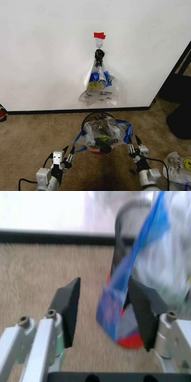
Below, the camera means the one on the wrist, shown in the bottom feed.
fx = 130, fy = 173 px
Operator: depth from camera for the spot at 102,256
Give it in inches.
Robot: 22.9in
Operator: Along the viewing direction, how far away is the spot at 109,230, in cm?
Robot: 57.0cm
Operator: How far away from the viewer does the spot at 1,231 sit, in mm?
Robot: 486mm
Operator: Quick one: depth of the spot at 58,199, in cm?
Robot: 45.5cm
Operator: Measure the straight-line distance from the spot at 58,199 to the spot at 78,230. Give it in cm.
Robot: 12.0cm
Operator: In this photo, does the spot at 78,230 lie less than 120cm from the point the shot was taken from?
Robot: Yep
